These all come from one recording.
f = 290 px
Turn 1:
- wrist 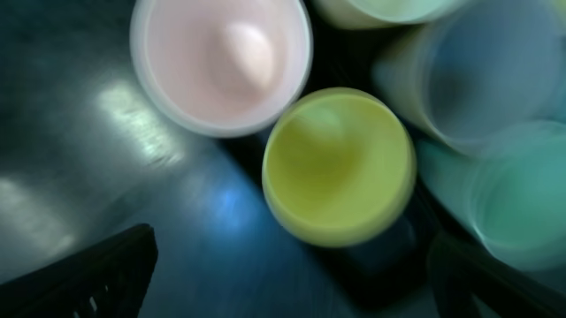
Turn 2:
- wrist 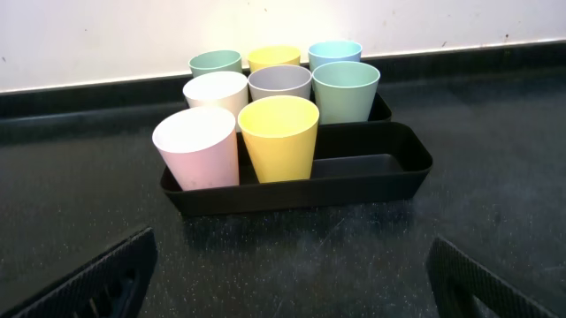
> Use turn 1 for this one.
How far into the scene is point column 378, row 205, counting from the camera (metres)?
0.151 metres
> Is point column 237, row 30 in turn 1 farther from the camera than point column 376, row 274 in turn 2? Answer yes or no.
No
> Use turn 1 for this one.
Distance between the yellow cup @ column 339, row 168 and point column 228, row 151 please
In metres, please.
0.096 metres
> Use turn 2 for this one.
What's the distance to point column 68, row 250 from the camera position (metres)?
0.272 metres
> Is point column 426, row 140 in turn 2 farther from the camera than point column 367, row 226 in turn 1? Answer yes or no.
Yes
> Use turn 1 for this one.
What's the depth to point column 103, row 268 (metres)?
0.078 metres
